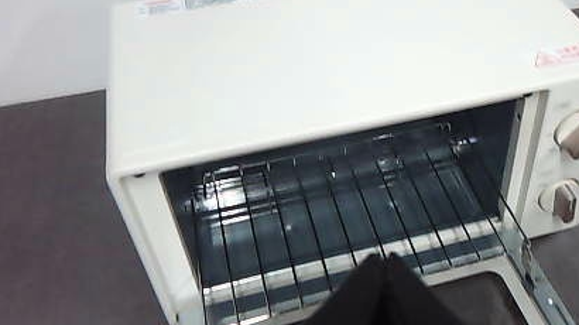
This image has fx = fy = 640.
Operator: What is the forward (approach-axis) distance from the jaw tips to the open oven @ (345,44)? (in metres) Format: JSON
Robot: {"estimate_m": 0.370}
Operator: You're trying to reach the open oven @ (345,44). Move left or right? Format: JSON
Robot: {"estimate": "left"}
